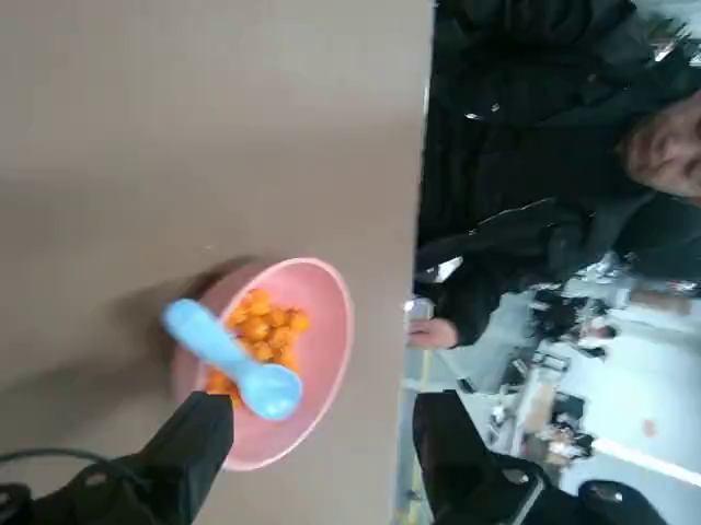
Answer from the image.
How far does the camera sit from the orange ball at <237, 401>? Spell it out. Twenty-eight centimetres.
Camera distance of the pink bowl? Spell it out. Thirty centimetres.
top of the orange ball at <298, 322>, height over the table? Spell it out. Three centimetres.
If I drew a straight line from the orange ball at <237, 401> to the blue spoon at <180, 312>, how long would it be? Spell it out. Twelve centimetres.
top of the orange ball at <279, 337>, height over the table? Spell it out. Three centimetres.
